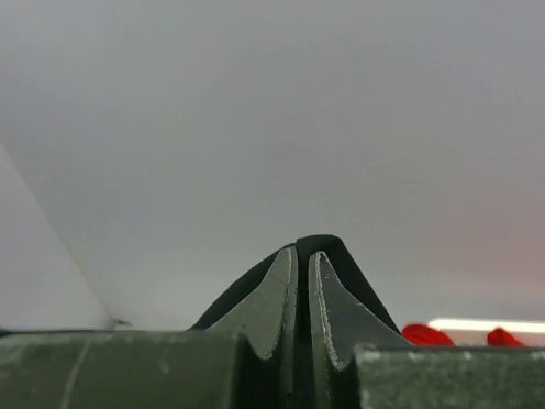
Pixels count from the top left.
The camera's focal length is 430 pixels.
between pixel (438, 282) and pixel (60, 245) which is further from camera It's pixel (60, 245).
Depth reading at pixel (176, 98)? Roughly 0.640 m.
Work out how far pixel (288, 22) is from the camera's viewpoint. Roughly 0.522 m from the viewpoint.
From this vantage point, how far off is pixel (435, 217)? Maybe 0.596 m.
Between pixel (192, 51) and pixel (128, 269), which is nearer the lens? It looks like pixel (192, 51) is nearer.
